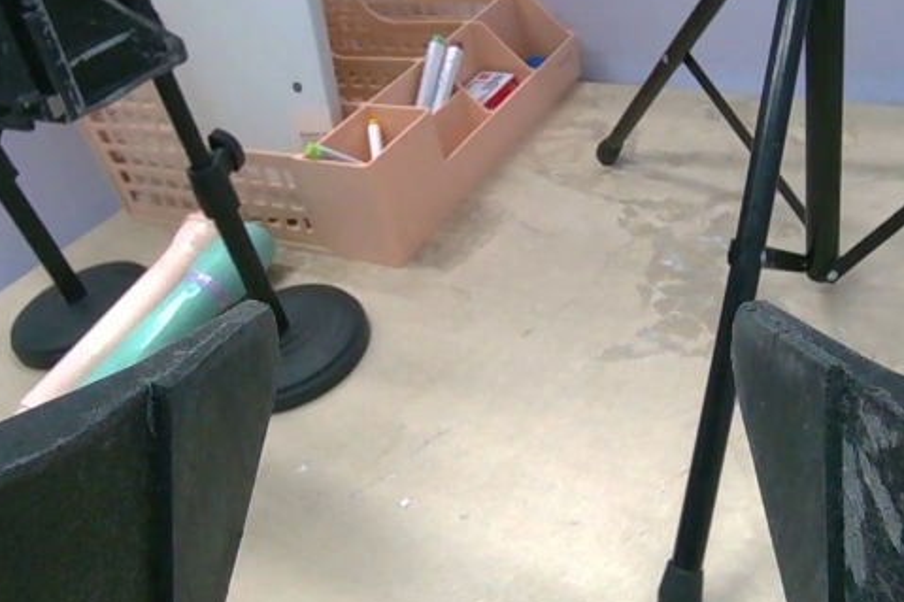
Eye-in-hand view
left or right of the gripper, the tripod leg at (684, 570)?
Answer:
Right.
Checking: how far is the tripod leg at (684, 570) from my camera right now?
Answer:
I'd say 341 mm.
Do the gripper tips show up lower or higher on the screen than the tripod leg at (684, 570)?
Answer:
In the photo, the gripper tips appear higher than the tripod leg at (684, 570).
